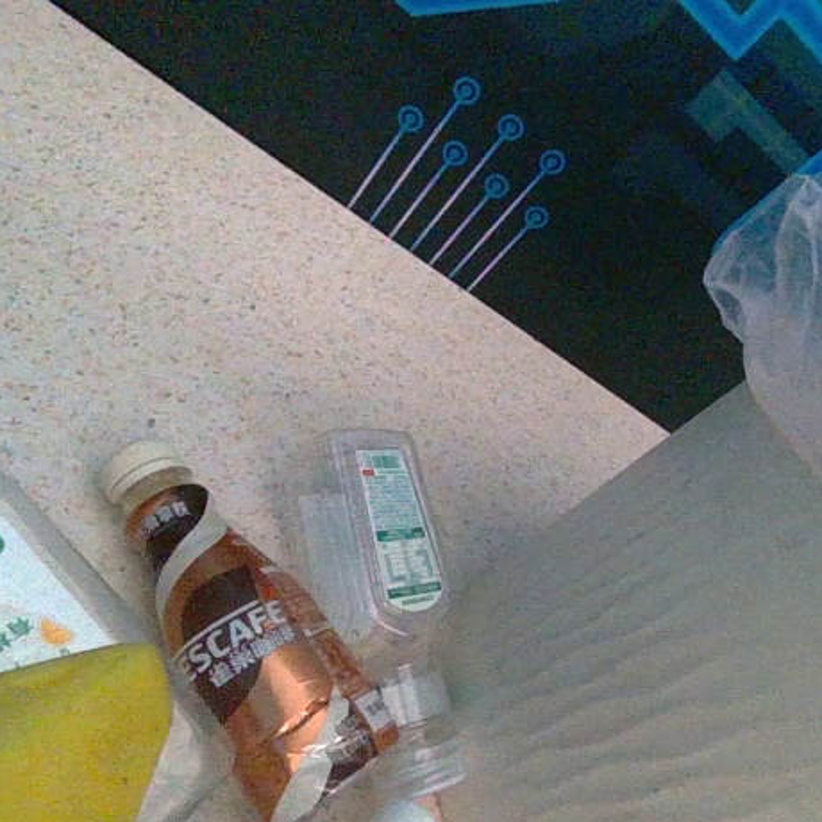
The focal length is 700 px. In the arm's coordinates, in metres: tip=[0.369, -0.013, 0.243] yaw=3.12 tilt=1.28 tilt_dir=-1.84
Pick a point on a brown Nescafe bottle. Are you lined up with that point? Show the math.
Brown Nescafe bottle: at (251, 663)
Where the gripper would land if lowered vertically: below the picture
Gap right in the picture ~ 0.024 m
Gap up in the picture ~ 0.065 m
Picture right, in the arm's axes = (cos(yaw), sin(yaw)) = (cos(3.12), sin(3.12)) = (-1.000, 0.022)
Picture up, in the arm's axes = (-sin(yaw), cos(yaw)) = (-0.022, -1.000)
Move = gap right * picture right + gap up * picture up = 0.024 * (-1.000, 0.022) + 0.065 * (-0.022, -1.000) = (-0.025, -0.064) m
Goal = tip + move = (0.369, -0.013) + (-0.025, -0.064) = (0.344, -0.077) m
Length of the move = sqrt((-0.025)**2 + (-0.064)**2) = 0.069 m
Lined up (within 0.02 m)? 0.069 >= 0.02, so no
